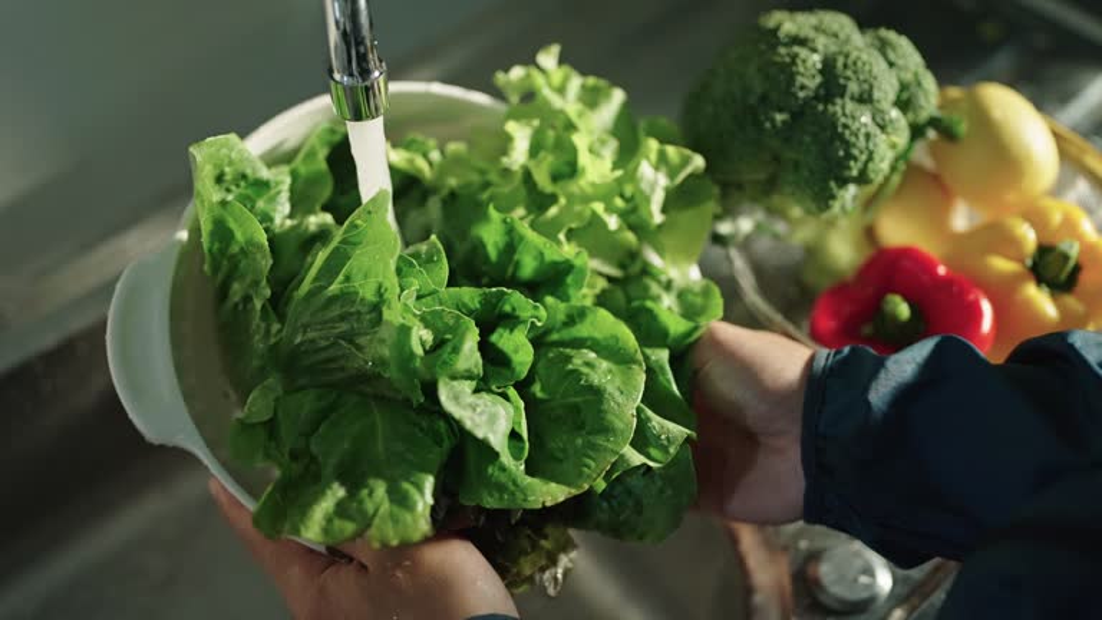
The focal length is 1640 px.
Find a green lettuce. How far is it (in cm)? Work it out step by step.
Location: (468, 326)
Endpoints: (231, 360), (718, 292)
Size in the image = sqrt((718 - 231)^2 + (360 - 292)^2) = 492 px
True size ≈ 22.7 cm
Depth = focal length * true size / size in the image = 1640 * 22.7 / 492 = 75.7 cm
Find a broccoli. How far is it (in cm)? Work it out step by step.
Location: (809, 111)
Endpoints: (686, 137), (936, 85)
Size in the image = sqrt((936 - 686)^2 + (137 - 85)^2) = 255 px
True size ≈ 13.9 cm
Depth = focal length * true size / size in the image = 1640 * 13.9 / 255 = 89.4 cm
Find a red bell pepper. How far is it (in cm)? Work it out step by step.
Location: (901, 304)
Endpoints: (812, 309), (989, 302)
Size in the image = sqrt((989 - 812)^2 + (309 - 302)^2) = 177 px
True size ≈ 10.0 cm
Depth = focal length * true size / size in the image = 1640 * 10.0 / 177 = 92.7 cm
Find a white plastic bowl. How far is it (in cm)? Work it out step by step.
Location: (185, 300)
Endpoints: (131, 421), (409, 82)
Size in the image = sqrt((409 - 131)^2 + (421 - 82)^2) = 438 px
True size ≈ 20.9 cm
Depth = focal length * true size / size in the image = 1640 * 20.9 / 438 = 78.3 cm
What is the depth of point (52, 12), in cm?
88.1
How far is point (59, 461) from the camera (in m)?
0.933
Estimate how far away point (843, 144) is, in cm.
87.4
